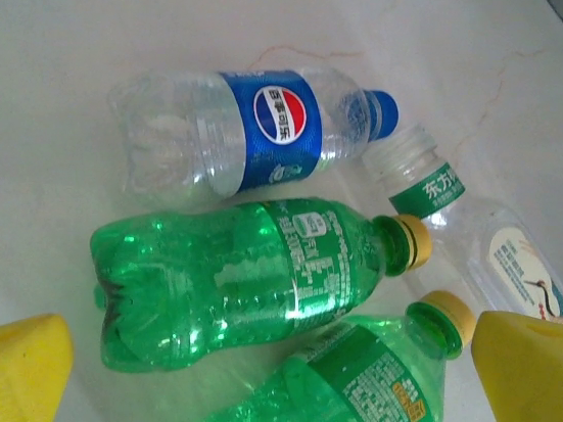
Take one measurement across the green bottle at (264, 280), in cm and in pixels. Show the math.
True size ≈ 5.5 cm
Edge pixels: (255, 202), (271, 340)
Size in the image = √((271 - 255)² + (340 - 202)²) = 139 px
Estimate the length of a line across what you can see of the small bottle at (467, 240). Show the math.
True size ≈ 7.0 cm
Edge pixels: (407, 280), (513, 211)
Size in the image = √((513 - 407)² + (280 - 211)²) = 126 px
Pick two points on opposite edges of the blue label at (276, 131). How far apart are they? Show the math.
True size ≈ 5.1 cm
Edge pixels: (267, 72), (284, 181)
Size in the image = √((284 - 267)² + (181 - 72)²) = 110 px
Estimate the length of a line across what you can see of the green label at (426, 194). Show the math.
True size ≈ 1.8 cm
Edge pixels: (419, 182), (437, 210)
Size in the image = √((437 - 419)² + (210 - 182)²) = 33 px
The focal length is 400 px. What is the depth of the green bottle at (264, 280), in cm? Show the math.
Depth = focal length × true size / size in the image = 400 × 5.5 / 139 = 15.8 cm
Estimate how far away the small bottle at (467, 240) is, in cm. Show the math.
Depth = focal length × true size / size in the image = 400 × 7.0 / 126 = 22.2 cm
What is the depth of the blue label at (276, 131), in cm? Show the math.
Depth = focal length × true size / size in the image = 400 × 5.1 / 110 = 18.5 cm
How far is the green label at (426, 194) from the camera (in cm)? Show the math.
Depth = focal length × true size / size in the image = 400 × 1.8 / 33 = 21.8 cm
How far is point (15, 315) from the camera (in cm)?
16.5
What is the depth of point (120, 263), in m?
0.14
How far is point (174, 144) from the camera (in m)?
0.15
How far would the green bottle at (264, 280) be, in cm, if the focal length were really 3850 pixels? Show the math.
Depth = focal length × true size / size in the image = 3850 × 5.5 / 139 = 152.3 cm
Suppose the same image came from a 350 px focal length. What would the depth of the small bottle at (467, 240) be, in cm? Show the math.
Depth = focal length × true size / size in the image = 350 × 7.0 / 126 = 19.4 cm
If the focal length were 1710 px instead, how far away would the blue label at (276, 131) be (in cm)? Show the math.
Depth = focal length × true size / size in the image = 1710 × 5.1 / 110 = 79.3 cm
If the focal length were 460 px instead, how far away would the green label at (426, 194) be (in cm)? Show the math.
Depth = focal length × true size / size in the image = 460 × 1.8 / 33 = 25.1 cm
